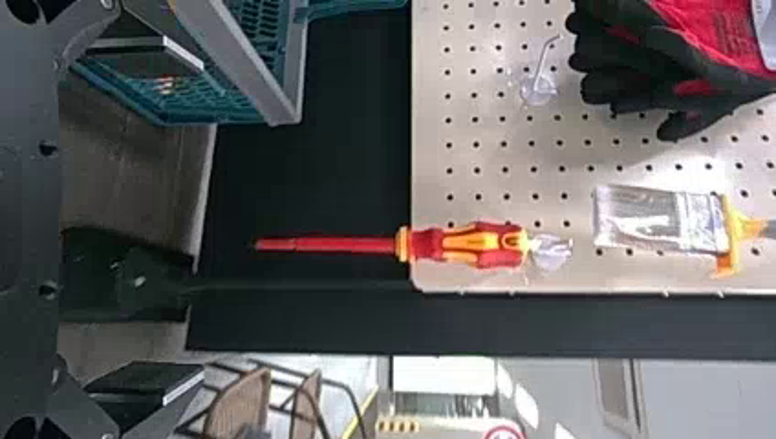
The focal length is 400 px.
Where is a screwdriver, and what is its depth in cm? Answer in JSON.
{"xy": [484, 244], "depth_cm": 29.4}
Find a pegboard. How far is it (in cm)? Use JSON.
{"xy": [513, 161], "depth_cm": 41.4}
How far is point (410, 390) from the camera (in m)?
3.388
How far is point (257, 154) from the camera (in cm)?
50.0
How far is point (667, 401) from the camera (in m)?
2.511
